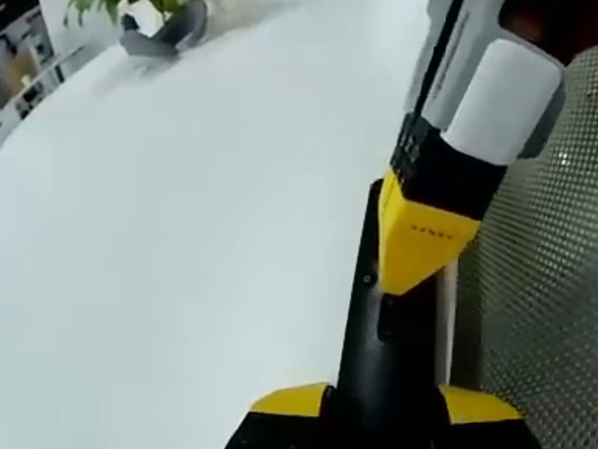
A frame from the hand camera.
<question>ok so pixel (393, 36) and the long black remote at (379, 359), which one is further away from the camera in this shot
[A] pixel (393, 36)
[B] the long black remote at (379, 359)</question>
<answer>[A]</answer>
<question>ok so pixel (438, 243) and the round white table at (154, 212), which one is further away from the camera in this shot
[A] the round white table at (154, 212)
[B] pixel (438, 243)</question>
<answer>[A]</answer>
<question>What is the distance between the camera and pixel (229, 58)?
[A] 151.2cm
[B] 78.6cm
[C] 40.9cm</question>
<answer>[C]</answer>
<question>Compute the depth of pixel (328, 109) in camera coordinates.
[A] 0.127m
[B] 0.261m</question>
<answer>[B]</answer>
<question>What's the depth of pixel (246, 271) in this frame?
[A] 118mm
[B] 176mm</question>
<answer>[B]</answer>
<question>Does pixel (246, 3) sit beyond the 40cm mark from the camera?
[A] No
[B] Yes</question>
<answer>[B]</answer>
